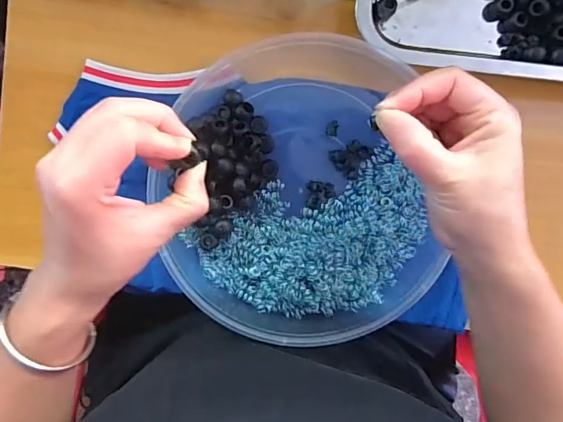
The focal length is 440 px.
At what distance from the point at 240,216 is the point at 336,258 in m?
0.083

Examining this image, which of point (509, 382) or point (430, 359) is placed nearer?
point (509, 382)

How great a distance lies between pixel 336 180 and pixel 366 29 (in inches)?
4.51

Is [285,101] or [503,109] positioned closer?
[503,109]

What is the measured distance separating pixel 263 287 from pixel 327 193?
0.092 metres

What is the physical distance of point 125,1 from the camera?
357mm

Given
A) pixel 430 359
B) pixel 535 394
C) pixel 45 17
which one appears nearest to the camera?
pixel 535 394

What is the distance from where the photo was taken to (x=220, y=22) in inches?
15.31

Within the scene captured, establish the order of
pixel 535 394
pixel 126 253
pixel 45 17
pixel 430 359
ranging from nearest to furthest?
pixel 126 253
pixel 535 394
pixel 45 17
pixel 430 359

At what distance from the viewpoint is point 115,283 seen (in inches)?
9.61

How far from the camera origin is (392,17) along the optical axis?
1.185 feet

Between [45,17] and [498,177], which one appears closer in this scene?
[498,177]

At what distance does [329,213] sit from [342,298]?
6.9 cm

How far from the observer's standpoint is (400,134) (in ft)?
0.791

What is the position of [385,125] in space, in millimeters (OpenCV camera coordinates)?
(57, -47, 248)

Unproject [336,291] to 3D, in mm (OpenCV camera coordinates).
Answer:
(43, 63, 352)

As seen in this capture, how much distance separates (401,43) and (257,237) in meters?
0.194

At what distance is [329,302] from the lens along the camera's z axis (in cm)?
36.0

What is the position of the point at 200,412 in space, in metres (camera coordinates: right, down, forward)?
(-0.041, 0.102, 0.223)

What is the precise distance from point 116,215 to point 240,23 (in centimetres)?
24.2

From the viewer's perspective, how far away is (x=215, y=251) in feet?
1.178

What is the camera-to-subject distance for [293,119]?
0.360 meters

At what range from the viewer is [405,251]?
0.359 metres
